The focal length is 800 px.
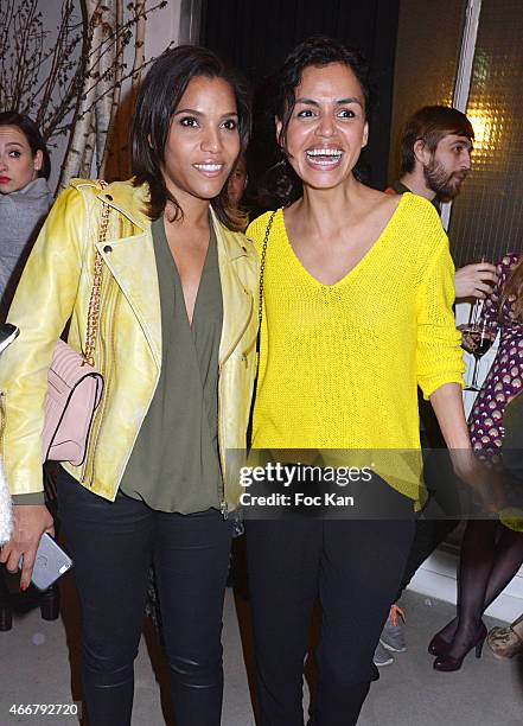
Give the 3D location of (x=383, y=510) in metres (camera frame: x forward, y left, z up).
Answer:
(1.67, -0.26, -0.31)

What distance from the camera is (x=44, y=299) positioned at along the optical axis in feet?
4.72

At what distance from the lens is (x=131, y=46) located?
3934 millimetres

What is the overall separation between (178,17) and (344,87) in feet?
8.29

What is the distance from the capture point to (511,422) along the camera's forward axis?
92.8 inches

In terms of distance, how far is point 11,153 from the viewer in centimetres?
282

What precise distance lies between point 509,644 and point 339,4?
2502 millimetres

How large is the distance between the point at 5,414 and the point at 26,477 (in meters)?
0.12

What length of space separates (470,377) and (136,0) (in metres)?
2.42

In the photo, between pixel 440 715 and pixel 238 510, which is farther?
pixel 440 715

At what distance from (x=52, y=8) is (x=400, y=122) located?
211cm

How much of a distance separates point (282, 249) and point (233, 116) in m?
0.30

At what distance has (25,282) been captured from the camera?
146 centimetres

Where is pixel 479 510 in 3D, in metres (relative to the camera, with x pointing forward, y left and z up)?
(2.72, -0.74, -0.50)

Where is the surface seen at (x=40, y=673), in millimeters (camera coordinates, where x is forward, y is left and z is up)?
(2406, 664, -933)

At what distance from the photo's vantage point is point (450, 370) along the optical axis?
166cm

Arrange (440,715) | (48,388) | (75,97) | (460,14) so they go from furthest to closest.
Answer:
1. (75,97)
2. (460,14)
3. (440,715)
4. (48,388)

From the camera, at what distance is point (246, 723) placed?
2244 millimetres

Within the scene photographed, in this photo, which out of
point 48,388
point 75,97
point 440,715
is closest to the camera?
point 48,388

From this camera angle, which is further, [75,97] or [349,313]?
[75,97]

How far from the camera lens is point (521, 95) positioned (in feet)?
9.71

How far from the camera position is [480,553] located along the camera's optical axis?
2.74 m

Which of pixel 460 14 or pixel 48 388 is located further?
pixel 460 14
